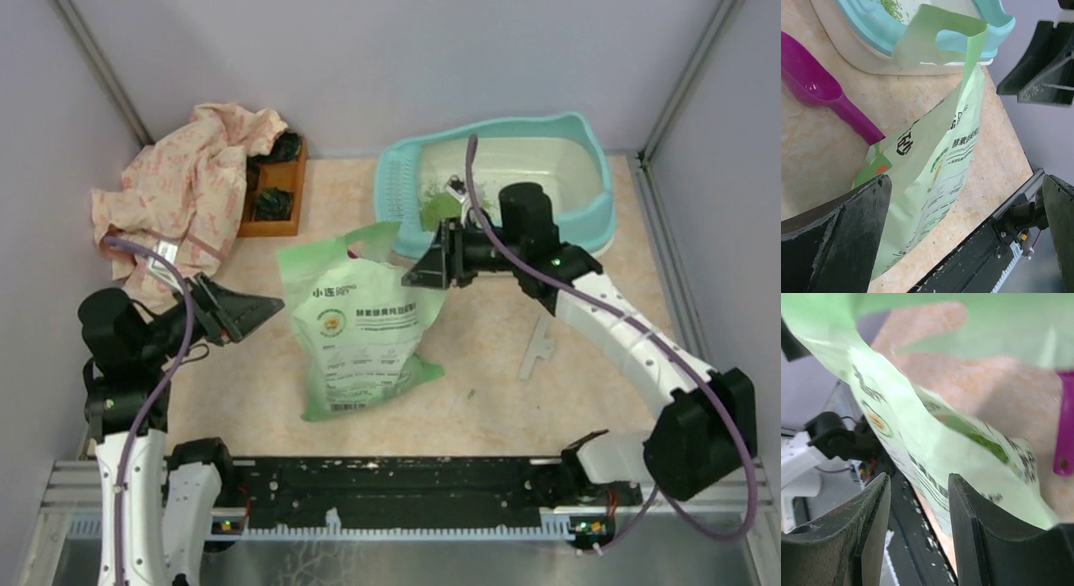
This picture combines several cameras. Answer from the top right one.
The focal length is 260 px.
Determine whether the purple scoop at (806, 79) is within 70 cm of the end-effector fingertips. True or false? True.
